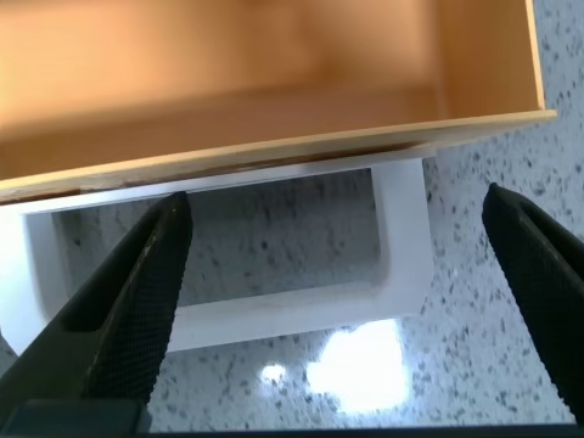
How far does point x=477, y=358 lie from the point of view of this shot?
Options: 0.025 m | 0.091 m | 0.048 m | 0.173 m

0.173 m

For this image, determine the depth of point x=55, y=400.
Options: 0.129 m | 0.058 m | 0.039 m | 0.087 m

0.058 m

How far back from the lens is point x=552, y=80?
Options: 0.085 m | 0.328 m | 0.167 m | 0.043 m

0.167 m

